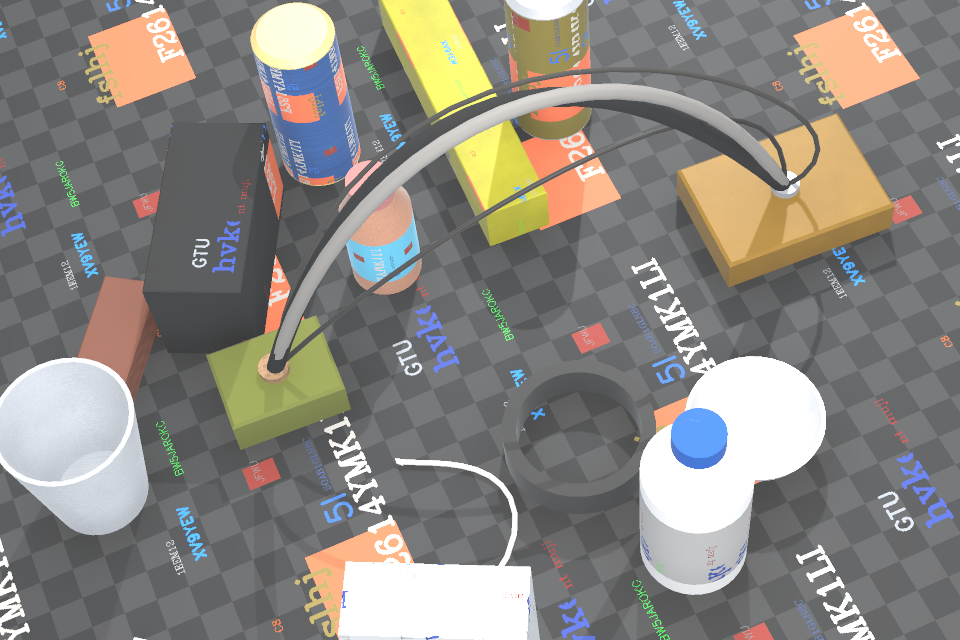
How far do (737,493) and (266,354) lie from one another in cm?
32.2

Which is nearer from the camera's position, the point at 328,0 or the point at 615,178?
the point at 615,178

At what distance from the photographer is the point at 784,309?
47.80 inches

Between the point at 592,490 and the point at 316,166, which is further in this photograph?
the point at 316,166

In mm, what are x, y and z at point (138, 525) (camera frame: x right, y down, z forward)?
(-209, 126, 1169)

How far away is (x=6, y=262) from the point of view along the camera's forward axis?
1277 mm

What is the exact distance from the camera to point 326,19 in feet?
3.91

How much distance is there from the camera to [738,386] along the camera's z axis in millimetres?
1175

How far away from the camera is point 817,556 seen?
1126 mm

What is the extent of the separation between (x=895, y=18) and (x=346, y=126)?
39.3 centimetres

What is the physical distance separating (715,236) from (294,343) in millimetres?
275

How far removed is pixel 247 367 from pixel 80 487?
14.3cm

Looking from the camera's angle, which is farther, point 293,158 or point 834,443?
point 293,158

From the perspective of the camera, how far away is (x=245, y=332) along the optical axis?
1.20 metres

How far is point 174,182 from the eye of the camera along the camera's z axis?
1.21 meters

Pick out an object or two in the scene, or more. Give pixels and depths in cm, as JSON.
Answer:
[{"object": "bottle", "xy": [383, 239], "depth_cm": 118.7}]

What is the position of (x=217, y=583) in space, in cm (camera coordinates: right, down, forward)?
(-15.7, 15.8, 114.5)

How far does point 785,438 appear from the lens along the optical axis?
1.16 metres
